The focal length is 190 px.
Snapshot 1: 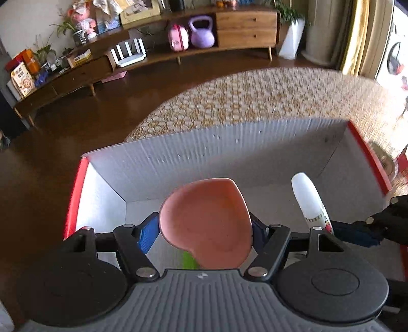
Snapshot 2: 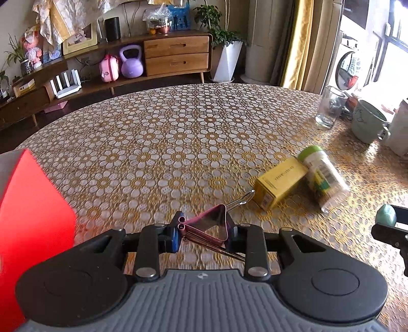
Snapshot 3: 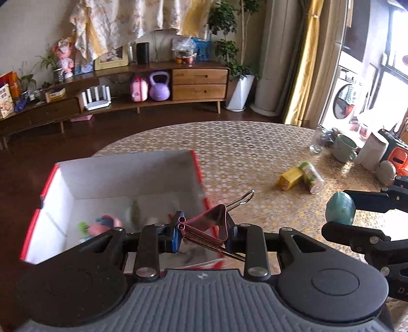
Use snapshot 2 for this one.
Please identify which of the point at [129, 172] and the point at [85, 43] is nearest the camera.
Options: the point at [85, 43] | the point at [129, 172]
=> the point at [129, 172]
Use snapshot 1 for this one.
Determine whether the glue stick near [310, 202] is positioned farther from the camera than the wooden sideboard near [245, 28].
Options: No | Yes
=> No
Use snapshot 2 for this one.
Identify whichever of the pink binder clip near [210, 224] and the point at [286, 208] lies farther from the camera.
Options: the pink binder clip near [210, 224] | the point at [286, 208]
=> the point at [286, 208]
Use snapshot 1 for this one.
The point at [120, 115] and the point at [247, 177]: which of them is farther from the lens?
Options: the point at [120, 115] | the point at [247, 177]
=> the point at [120, 115]
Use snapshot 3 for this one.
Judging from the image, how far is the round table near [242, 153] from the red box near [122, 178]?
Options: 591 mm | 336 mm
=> 336 mm
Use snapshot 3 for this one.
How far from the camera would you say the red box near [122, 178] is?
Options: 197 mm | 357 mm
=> 357 mm
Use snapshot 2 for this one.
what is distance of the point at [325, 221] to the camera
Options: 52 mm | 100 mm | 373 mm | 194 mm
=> 194 mm
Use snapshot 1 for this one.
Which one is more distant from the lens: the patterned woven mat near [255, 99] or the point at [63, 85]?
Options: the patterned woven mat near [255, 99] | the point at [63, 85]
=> the point at [63, 85]
